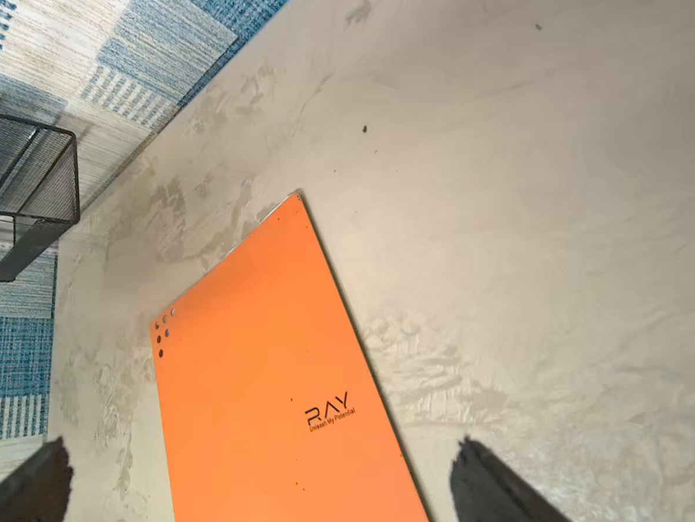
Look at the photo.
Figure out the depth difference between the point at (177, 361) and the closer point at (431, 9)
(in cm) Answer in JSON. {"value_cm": 12}
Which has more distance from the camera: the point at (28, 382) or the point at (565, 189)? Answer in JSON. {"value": "point at (28, 382)"}
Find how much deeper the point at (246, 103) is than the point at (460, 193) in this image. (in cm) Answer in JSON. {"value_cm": 13}
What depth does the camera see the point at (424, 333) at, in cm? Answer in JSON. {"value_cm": 25}
